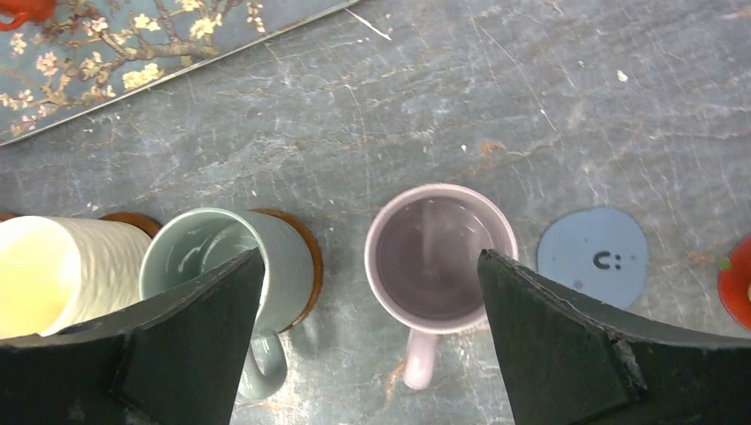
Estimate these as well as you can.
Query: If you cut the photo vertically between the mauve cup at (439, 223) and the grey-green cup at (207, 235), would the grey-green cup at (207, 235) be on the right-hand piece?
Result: no
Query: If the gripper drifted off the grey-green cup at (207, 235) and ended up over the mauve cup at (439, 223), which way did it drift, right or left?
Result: right
